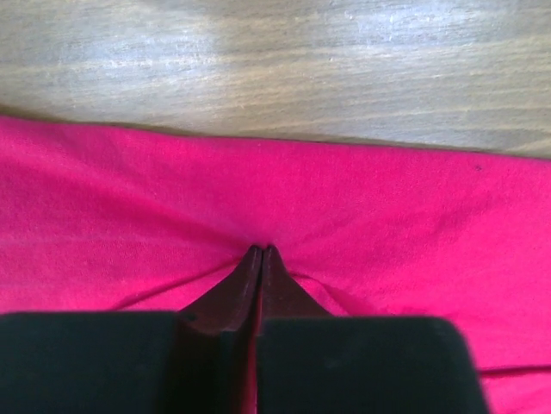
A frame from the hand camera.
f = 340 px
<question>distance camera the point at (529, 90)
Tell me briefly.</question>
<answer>Around 13.8 cm.</answer>
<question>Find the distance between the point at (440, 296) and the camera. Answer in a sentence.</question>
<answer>The camera is 17.9 cm from the point at (440, 296).</answer>
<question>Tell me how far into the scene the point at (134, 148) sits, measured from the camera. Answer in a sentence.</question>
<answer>The camera is 13.7 cm from the point at (134, 148).</answer>
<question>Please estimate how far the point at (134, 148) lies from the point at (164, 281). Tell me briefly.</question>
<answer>Around 6.7 cm.</answer>
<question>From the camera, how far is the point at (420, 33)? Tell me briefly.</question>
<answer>Estimated at 12.6 cm.</answer>
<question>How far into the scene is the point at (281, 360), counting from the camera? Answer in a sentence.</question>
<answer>The depth is 3.1 cm.</answer>
